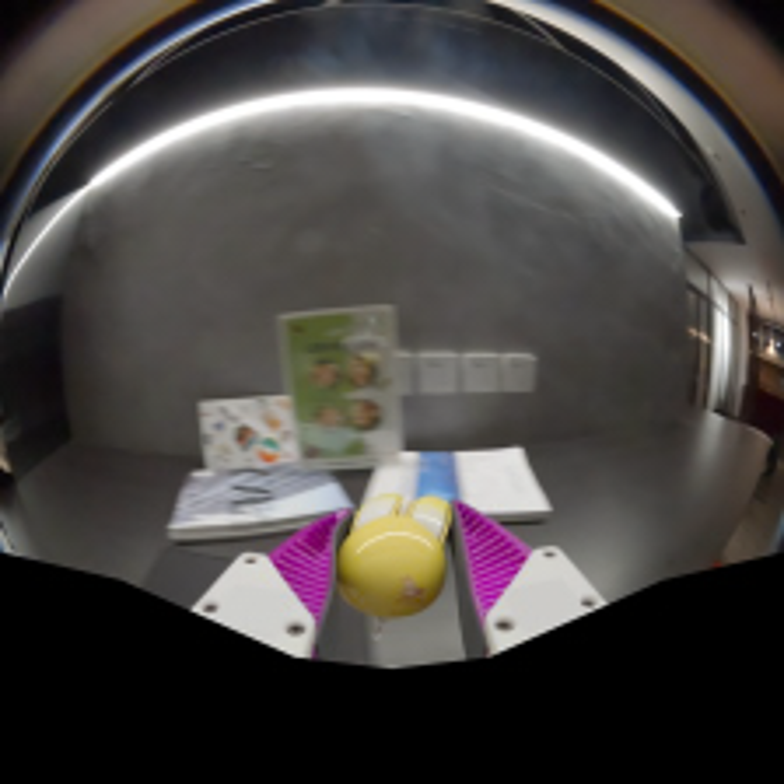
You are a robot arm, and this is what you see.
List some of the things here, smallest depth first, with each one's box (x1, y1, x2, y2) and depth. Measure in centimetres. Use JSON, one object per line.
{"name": "white and blue book", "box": [168, 466, 354, 539], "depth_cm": 47.7}
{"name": "white and blue book", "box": [364, 448, 553, 522], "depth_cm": 51.0}
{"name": "white patterned card", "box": [200, 396, 301, 469], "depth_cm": 60.4}
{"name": "white wall socket", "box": [396, 350, 413, 396], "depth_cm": 65.0}
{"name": "white wall socket", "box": [416, 354, 458, 396], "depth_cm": 66.5}
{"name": "white wall socket", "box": [462, 354, 500, 392], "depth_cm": 67.8}
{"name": "white wall socket", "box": [500, 354, 539, 392], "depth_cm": 68.8}

